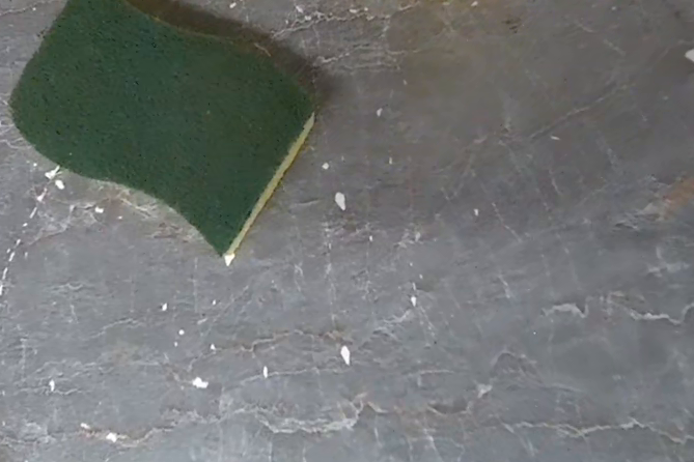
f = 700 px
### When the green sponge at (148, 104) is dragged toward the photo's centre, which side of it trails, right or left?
left

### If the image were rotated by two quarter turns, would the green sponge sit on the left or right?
right

